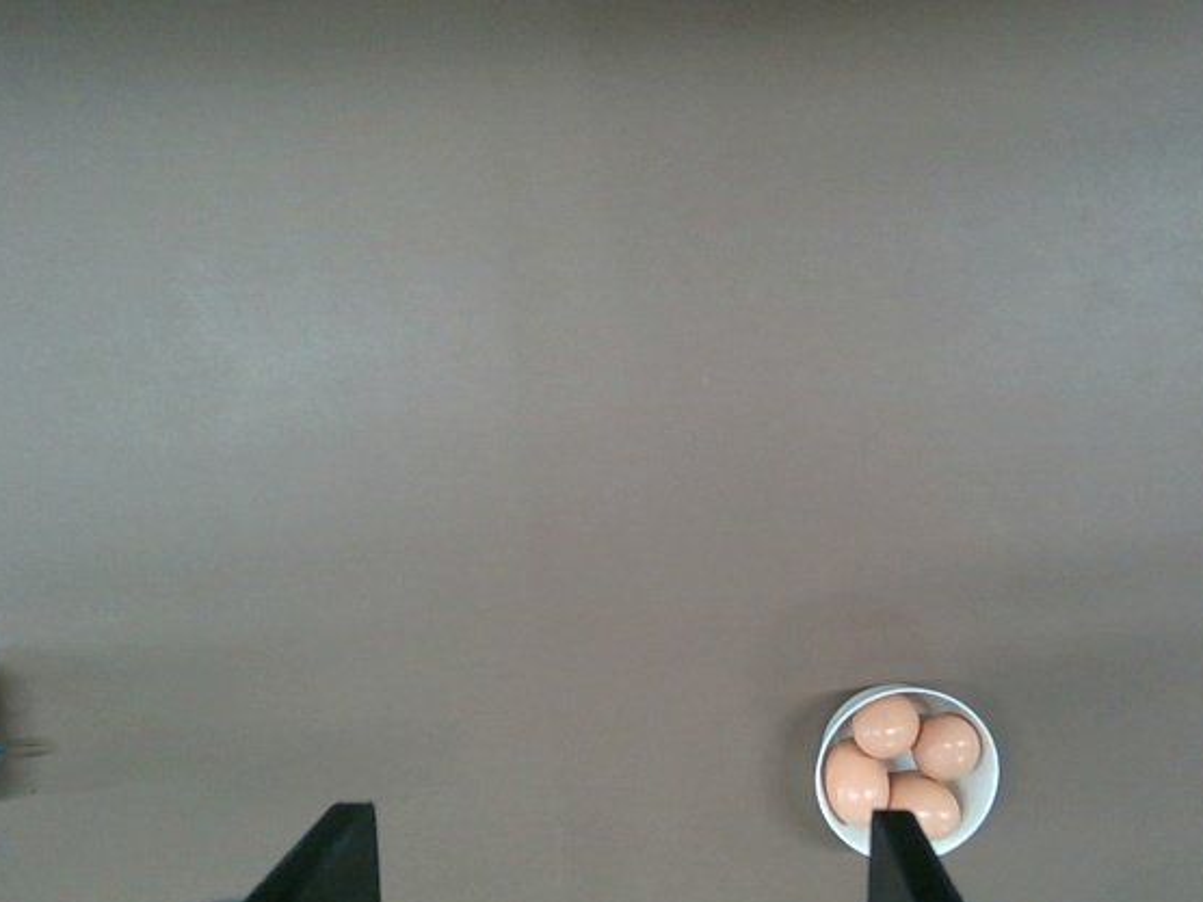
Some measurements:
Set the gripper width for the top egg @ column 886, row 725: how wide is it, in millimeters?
44
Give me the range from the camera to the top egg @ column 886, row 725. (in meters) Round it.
0.54
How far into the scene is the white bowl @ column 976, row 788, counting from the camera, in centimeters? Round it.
56
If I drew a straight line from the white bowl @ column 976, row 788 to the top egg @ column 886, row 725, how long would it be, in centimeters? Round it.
8
